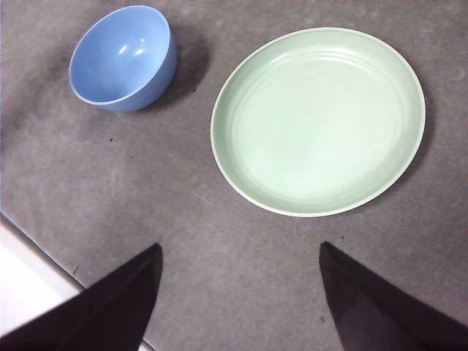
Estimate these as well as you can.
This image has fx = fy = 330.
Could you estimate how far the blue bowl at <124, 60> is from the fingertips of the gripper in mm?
Distance is 394mm.
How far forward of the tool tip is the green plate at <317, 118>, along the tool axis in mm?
The green plate at <317, 118>: 233mm.
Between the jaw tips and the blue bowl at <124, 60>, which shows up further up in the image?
In the image, the blue bowl at <124, 60> appears further up.
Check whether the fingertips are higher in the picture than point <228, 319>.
Yes.
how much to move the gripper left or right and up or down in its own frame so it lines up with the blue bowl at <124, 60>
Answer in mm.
It's 152mm left and 54mm up.
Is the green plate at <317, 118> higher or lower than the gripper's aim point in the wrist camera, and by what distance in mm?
Looks like 3mm up.
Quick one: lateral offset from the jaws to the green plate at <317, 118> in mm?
Just about 80mm right.
